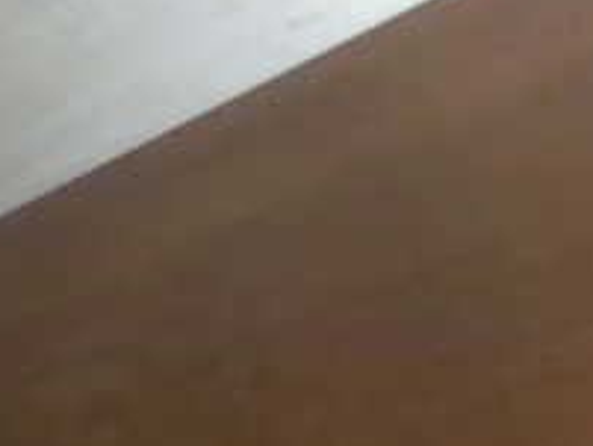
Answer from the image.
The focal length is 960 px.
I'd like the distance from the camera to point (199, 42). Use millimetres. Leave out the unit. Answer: 612
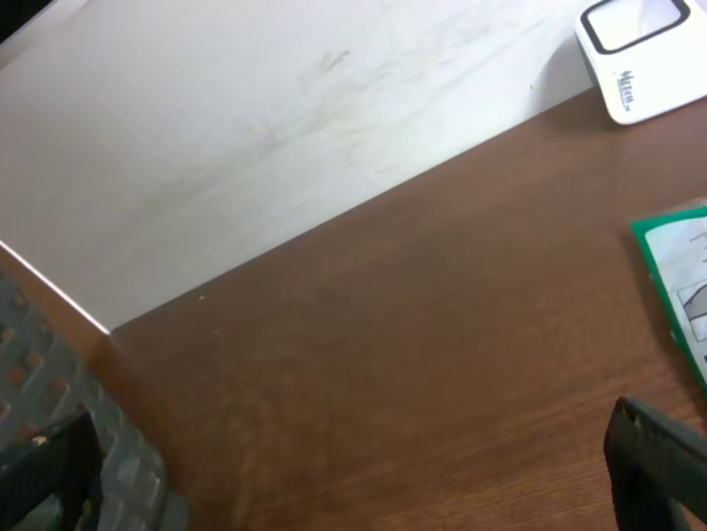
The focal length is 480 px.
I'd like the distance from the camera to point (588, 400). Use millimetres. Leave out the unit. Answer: 260
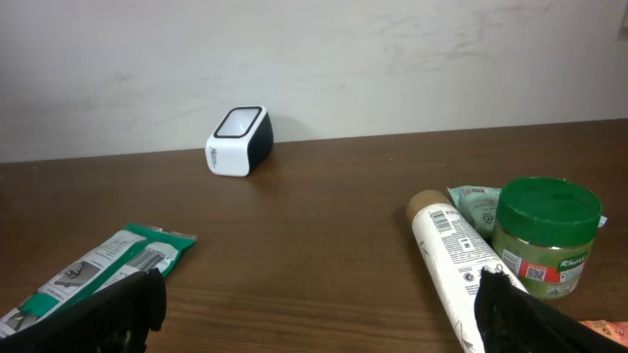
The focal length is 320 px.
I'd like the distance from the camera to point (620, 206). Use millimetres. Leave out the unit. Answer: 354
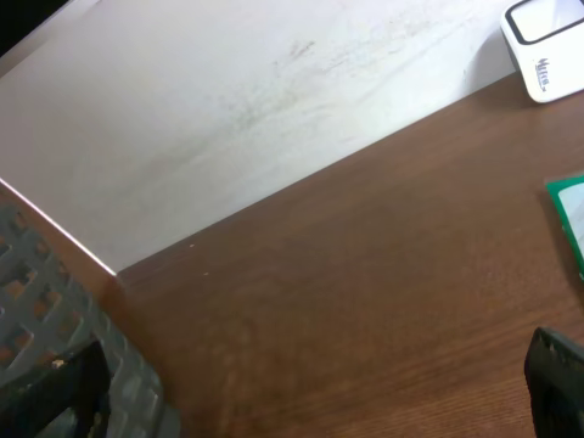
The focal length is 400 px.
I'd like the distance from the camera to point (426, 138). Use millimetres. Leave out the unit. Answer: 522
